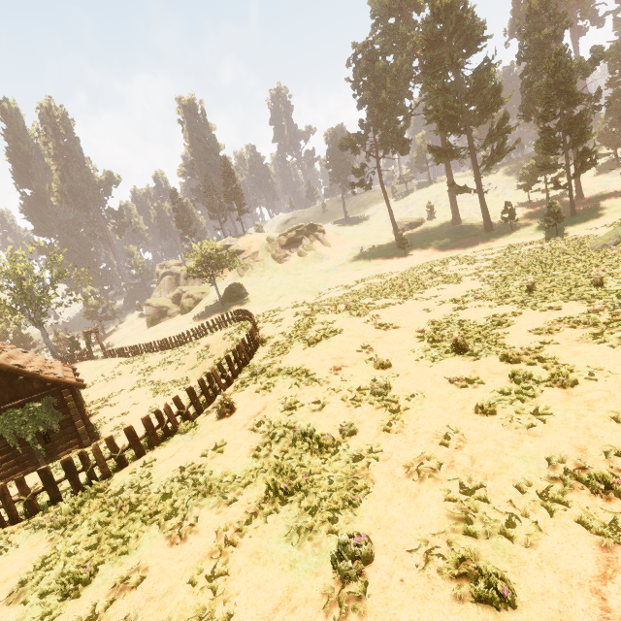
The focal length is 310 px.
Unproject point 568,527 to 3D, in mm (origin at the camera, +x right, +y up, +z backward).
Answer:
(4022, -3386, -4848)

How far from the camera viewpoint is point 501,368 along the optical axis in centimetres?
977

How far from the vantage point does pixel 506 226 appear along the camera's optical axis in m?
41.2

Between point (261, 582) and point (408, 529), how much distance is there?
2755 millimetres

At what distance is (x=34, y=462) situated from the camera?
15.8m

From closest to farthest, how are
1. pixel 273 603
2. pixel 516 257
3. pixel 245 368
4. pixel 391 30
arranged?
pixel 273 603, pixel 245 368, pixel 516 257, pixel 391 30

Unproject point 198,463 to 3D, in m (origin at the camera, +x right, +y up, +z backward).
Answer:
(-3.33, -4.54, -9.22)

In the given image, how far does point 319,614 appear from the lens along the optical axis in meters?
4.72

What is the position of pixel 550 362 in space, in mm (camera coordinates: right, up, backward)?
(7064, -1527, -9133)

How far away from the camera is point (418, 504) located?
19.8 feet

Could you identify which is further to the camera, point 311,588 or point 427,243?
point 427,243

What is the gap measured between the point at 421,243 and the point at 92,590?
50.9 metres

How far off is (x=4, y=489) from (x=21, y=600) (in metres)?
4.25

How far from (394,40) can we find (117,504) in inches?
2443

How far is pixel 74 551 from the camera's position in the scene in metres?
7.27

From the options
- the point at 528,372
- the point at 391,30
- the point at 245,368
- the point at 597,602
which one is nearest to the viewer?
the point at 597,602

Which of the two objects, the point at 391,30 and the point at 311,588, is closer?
the point at 311,588

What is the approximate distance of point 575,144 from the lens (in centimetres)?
3191

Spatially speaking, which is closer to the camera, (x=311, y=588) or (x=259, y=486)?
(x=311, y=588)

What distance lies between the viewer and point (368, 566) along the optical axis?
5199 mm

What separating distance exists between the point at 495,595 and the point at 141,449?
10.9 meters

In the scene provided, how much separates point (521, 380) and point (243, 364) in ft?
38.0

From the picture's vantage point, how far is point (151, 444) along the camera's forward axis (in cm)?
1156
